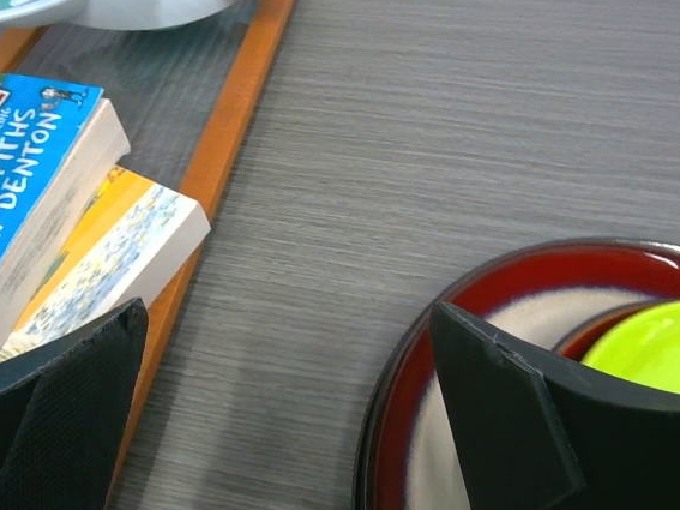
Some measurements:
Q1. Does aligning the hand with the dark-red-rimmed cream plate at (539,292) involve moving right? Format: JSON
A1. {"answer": true}

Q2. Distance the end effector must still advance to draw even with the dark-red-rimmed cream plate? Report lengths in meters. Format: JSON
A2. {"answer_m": 0.025}

